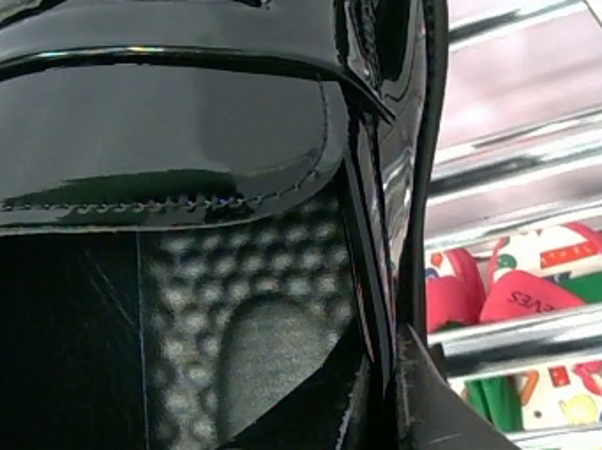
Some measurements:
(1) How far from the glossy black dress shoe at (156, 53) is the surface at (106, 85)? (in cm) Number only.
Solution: 0.9
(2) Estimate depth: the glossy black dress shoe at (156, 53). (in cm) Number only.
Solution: 11.0
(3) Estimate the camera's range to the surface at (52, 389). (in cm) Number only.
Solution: 15.1
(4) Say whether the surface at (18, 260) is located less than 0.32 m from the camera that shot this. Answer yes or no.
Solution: Yes.
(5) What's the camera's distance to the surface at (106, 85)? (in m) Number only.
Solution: 0.107
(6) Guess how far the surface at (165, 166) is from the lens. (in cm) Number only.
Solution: 9.8
